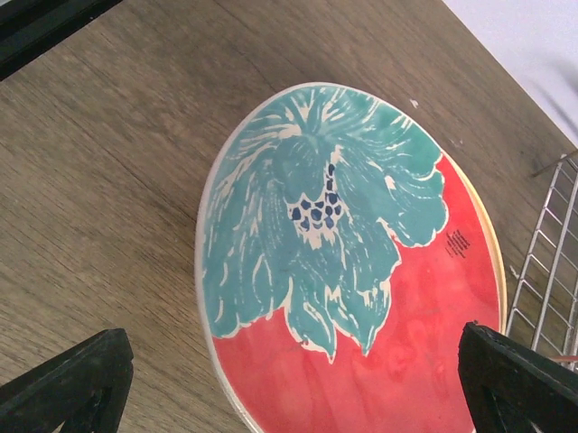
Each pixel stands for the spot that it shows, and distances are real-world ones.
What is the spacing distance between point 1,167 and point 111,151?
0.167ft

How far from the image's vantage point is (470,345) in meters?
0.09

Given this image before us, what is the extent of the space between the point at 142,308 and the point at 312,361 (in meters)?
0.09

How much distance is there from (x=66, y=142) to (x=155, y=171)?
4.8cm

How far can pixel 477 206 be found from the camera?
0.26 metres

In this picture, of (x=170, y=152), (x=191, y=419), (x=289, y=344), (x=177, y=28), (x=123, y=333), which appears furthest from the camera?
(x=177, y=28)

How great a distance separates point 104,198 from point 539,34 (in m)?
0.46

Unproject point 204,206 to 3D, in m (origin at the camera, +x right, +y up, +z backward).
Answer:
(-0.035, 0.005, -0.142)

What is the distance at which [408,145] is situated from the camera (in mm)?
241

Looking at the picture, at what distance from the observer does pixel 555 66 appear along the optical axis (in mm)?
397

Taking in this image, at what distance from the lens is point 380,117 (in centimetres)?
22.8

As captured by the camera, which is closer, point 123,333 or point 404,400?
point 123,333

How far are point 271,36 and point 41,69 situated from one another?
0.516ft

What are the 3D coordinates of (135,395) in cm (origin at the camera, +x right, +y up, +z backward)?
(-7.8, -8.8, -17.4)

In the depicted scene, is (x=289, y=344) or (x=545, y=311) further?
(x=545, y=311)

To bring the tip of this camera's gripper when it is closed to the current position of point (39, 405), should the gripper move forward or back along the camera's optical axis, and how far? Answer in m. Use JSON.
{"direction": "back", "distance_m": 0.033}

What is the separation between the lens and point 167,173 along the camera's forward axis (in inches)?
8.26

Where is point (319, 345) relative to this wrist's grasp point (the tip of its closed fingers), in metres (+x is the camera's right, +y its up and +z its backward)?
(0.012, -0.027, -0.079)

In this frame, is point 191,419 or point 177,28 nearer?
point 191,419

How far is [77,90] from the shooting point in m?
0.20

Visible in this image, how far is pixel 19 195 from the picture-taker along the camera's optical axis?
174 millimetres

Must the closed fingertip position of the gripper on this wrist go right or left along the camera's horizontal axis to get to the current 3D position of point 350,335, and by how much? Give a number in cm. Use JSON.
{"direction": "right", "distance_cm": 3.0}

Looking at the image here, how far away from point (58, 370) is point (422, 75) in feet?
1.21

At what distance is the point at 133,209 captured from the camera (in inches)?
7.72

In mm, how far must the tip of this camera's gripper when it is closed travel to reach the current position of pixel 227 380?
47

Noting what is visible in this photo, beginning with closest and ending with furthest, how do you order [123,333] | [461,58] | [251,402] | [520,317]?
[123,333] → [251,402] → [520,317] → [461,58]

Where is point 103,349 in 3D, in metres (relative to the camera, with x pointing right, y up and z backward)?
(-0.044, -0.030, -0.082)
